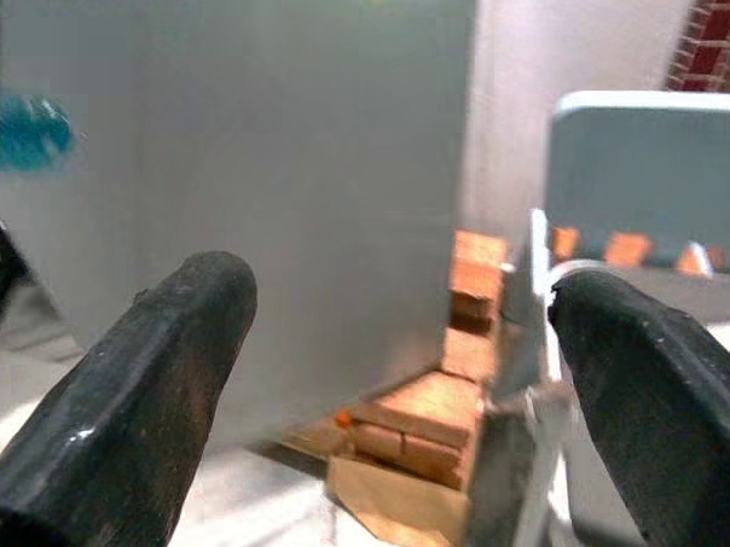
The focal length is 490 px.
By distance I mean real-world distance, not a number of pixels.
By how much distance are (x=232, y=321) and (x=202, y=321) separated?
15mm

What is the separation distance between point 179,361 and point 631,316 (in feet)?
0.226

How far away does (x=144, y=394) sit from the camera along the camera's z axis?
0.060 metres

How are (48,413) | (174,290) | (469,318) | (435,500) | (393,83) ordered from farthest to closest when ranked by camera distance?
1. (469,318)
2. (435,500)
3. (393,83)
4. (174,290)
5. (48,413)

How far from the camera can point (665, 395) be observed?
2.69 inches

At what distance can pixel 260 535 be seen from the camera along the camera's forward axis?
79.4 centimetres

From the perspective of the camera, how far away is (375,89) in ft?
1.425

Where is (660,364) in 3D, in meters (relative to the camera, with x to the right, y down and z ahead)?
(0.042, 0.013, 0.069)

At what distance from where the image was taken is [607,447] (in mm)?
84

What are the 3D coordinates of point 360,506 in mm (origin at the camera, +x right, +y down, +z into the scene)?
(-8, 380, 797)

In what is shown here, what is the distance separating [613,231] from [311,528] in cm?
64.6

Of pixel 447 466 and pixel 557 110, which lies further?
pixel 447 466

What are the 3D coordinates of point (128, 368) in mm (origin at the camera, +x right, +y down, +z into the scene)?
(-30, 12, 61)

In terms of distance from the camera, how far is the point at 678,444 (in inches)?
2.60

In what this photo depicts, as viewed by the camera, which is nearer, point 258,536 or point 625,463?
point 625,463

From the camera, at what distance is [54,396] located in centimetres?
5.9

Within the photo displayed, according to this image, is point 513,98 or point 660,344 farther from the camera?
point 513,98

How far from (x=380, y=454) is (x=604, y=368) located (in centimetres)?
78.7

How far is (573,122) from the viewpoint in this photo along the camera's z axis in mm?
524

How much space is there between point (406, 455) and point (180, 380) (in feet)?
2.579

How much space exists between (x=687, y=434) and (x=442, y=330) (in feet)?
2.202

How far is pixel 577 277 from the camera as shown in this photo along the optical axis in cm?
9.6

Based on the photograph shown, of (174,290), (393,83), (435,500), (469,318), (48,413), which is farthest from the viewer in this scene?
(469,318)
